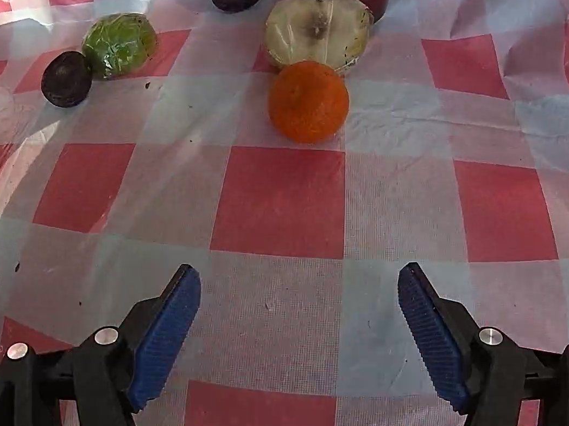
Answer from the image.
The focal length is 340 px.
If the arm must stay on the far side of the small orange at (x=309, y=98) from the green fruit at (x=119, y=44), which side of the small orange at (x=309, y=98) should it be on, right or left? right
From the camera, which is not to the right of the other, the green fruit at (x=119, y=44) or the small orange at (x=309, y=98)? the green fruit
